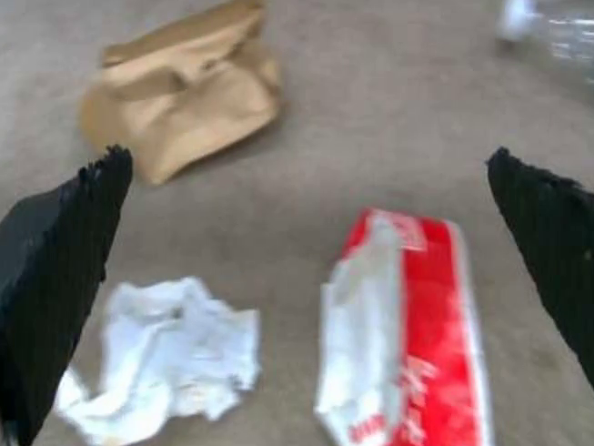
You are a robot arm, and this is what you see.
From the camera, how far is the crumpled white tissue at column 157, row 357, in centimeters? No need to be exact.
It's 29 cm away.
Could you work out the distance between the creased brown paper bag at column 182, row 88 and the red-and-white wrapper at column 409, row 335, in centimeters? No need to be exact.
Roughly 22 cm.
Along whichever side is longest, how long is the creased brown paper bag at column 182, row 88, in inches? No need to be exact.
around 7 in
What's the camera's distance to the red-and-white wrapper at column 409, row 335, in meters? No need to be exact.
Roughly 0.27 m from the viewpoint.
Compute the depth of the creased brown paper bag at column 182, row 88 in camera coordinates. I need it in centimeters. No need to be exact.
I'd say 37 cm.
